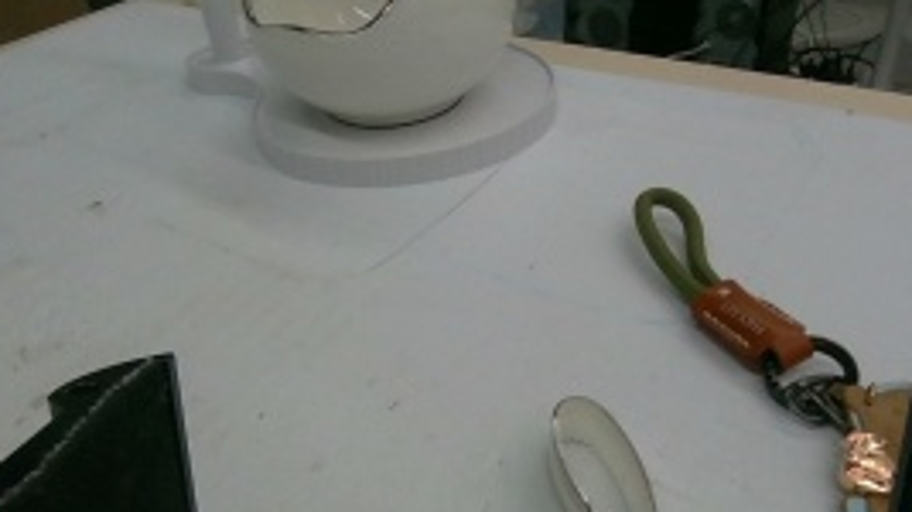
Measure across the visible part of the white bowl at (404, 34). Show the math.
Real size ≈ 12.2 cm
Opposite edges: (251, 34), (510, 34)
Size in pixels = 510 - 251 = 259 px
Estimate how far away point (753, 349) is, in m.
0.236
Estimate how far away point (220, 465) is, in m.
0.232
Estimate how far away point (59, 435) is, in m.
0.069
